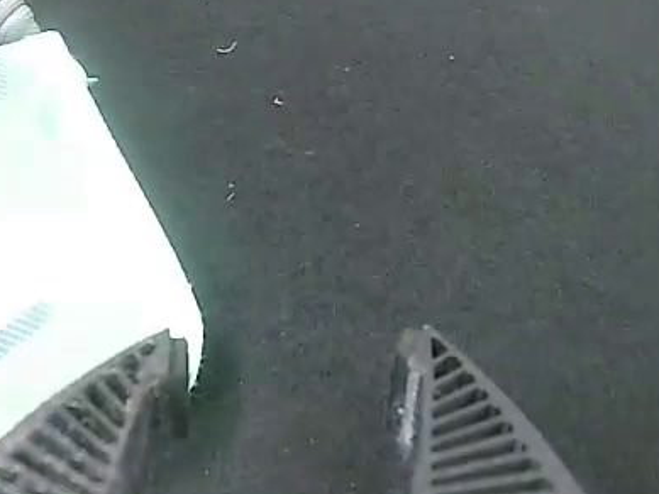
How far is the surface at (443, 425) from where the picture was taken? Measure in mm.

109 mm.

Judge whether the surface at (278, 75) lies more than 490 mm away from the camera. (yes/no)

No.

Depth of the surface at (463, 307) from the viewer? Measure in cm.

21.9 cm.

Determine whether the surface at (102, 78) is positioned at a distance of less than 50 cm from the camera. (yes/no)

Yes.

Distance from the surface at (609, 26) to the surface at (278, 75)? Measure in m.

0.121 m.

